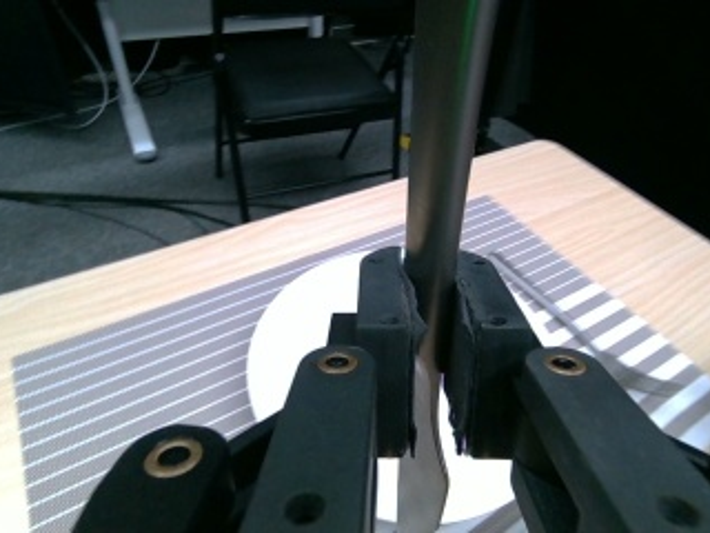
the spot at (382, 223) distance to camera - 18.8 in
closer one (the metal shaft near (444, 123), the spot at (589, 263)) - the metal shaft near (444, 123)
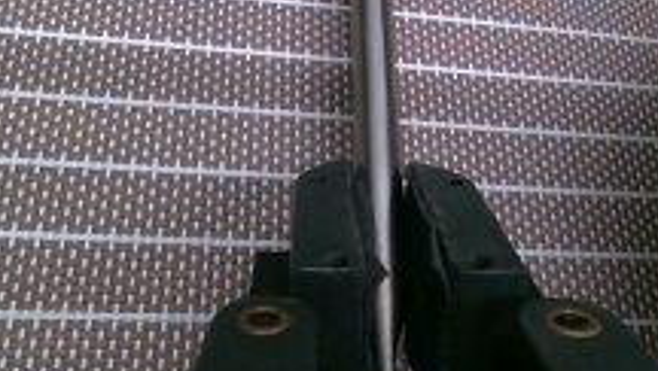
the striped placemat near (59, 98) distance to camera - 4.5 in
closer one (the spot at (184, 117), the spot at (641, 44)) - the spot at (184, 117)
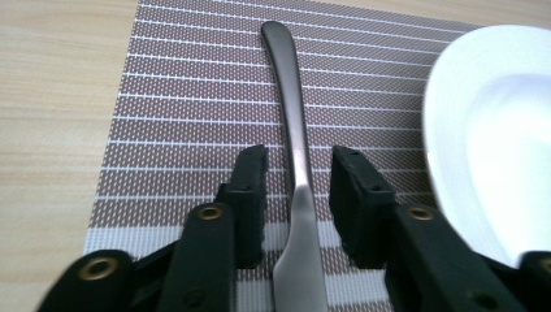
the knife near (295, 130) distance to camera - 5.5 in
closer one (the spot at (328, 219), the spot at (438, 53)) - the spot at (328, 219)
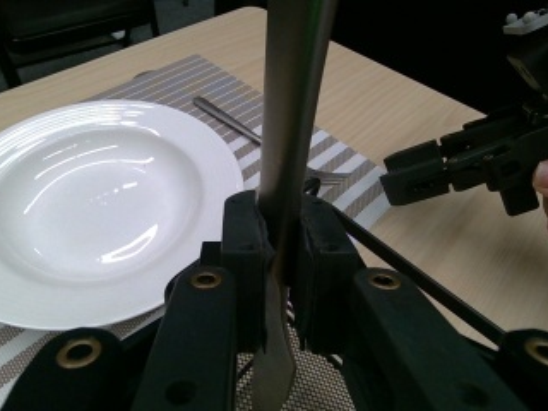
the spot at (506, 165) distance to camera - 8.8 in
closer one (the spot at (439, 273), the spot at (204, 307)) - the spot at (204, 307)
